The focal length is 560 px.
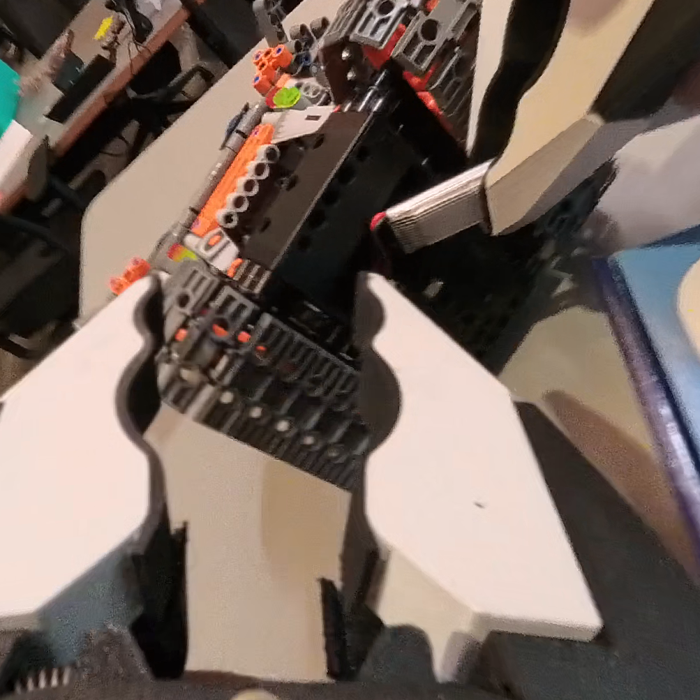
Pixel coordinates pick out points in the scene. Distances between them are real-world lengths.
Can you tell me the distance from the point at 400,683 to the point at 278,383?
0.386 ft

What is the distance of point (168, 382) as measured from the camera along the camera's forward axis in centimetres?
15.6

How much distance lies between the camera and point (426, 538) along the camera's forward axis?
2.87 inches

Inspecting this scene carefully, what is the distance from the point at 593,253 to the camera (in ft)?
0.802

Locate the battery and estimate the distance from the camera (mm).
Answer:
(431, 209), 178 mm

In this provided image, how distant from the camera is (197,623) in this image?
0.276m

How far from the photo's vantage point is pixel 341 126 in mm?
176

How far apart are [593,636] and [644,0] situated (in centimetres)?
10.6

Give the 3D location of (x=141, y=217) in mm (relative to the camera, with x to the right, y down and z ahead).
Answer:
(-185, -116, 463)

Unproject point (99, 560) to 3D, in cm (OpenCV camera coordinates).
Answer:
(-3.0, 2.5, 6.3)

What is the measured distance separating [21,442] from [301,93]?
0.660 feet

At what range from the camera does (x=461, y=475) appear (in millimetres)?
83

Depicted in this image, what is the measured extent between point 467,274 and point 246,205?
0.093 m

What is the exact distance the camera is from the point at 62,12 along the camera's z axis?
6.952 feet

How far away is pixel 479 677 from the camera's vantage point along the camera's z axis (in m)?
0.067
